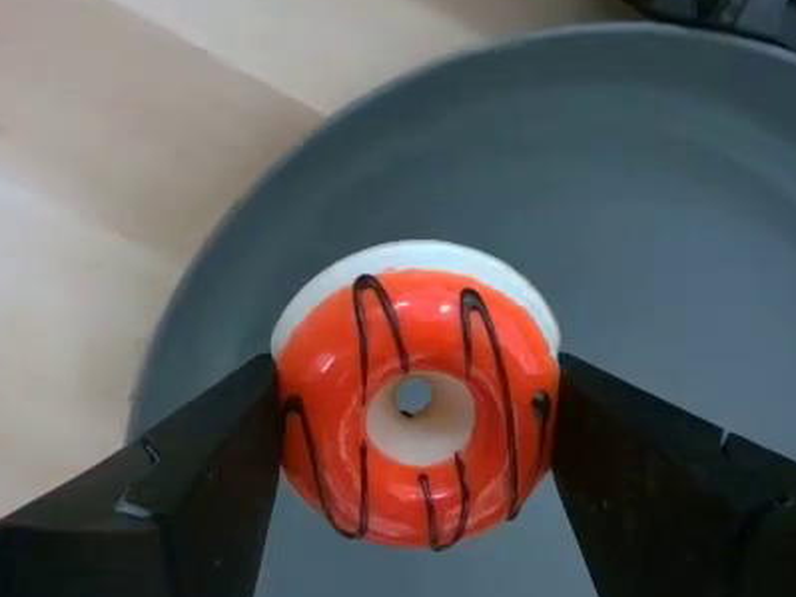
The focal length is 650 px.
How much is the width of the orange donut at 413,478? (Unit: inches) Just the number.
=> 1.6
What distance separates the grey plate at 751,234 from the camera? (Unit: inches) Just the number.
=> 5.7
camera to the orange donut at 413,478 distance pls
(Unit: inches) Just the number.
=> 3.8
